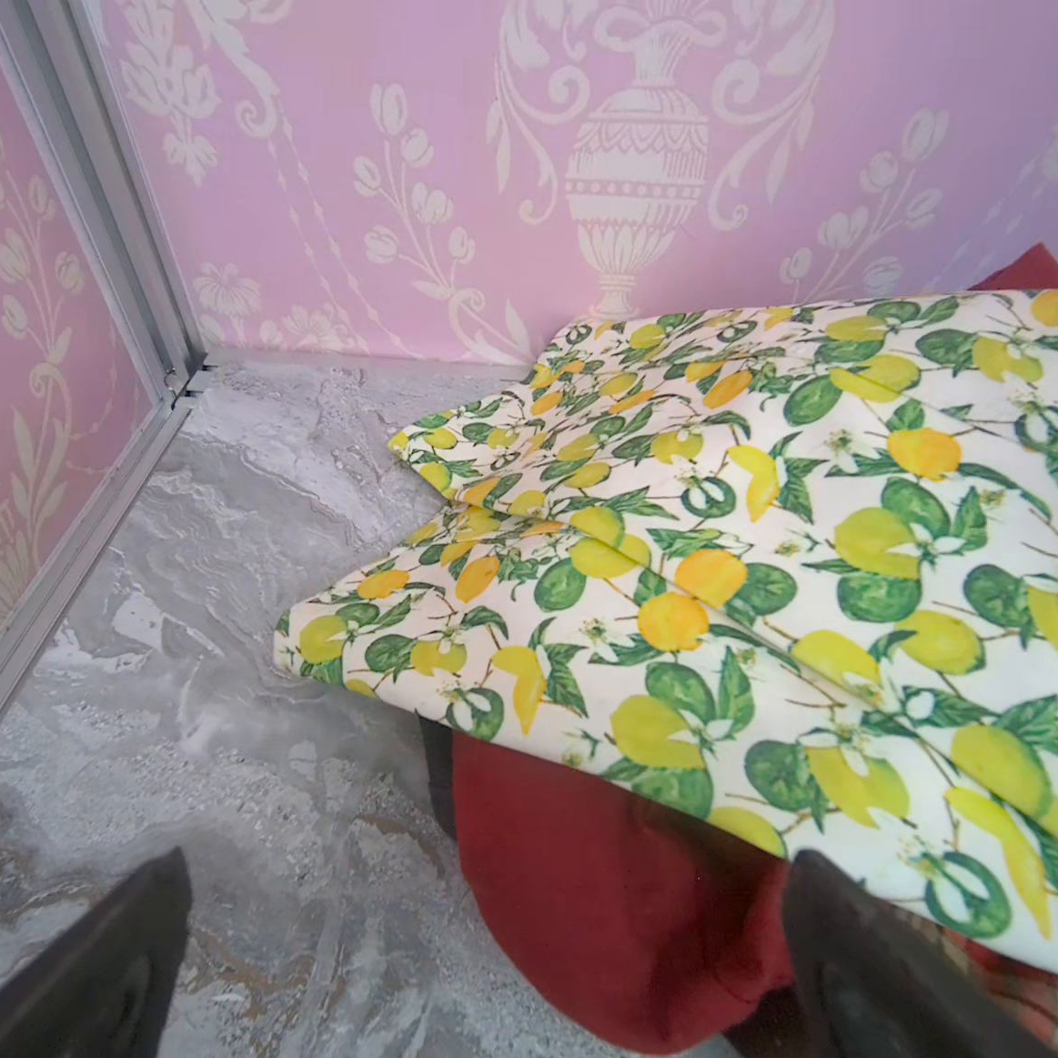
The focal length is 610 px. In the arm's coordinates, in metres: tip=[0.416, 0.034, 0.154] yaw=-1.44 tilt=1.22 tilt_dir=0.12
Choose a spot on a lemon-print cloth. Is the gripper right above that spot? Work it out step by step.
Lemon-print cloth: pixel (913, 581)
Spot straight below the gripper: (471, 1028)
Offset right in the image ≈ 0.135 m
Offset up in the image ≈ 0.090 m
Image right, in the arm's axes = (cos(yaw), sin(yaw)) = (cos(-1.44), sin(-1.44)) = (0.130, -0.991)
Image up, in the arm's axes = (-sin(yaw), cos(yaw)) = (0.991, 0.130)
Move = offset right × image right + offset up × image up = 0.135 × (0.130, -0.991) + 0.090 × (0.991, 0.130) = (0.107, -0.122) m
Target = tip + move = (0.416, 0.034) + (0.107, -0.122) = (0.523, -0.088) m
Length of the move = √(0.107² + (-0.122)²) = 0.162 m
Lined up (within 0.02 m)? 0.162 ≥ 0.02, so no
